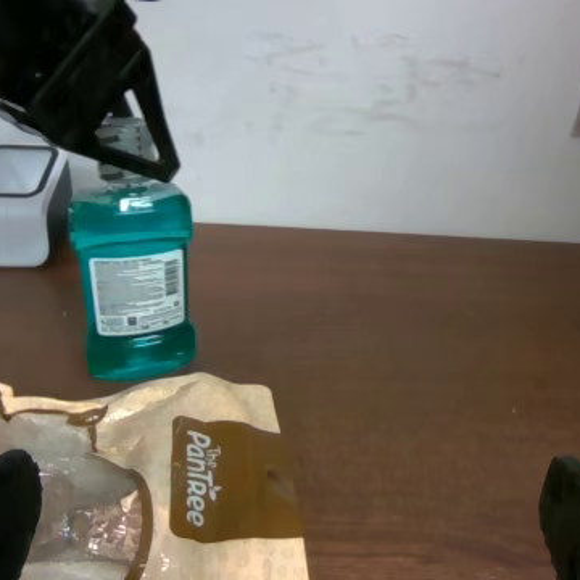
Prompt: remaining gripper advance to the packet near (161, 458)?
Response: 14.2 centimeters

Prompt: How far apart sideways are the gripper tips and the packet near (161, 458), and in what direction?
Response: 6.8 centimeters left

Prompt: Is the barcode near (173, 263) still farther away than 10 centimeters along the line the tool tip is pointing? Write 1 for yes and 0 for no.
Response: 1

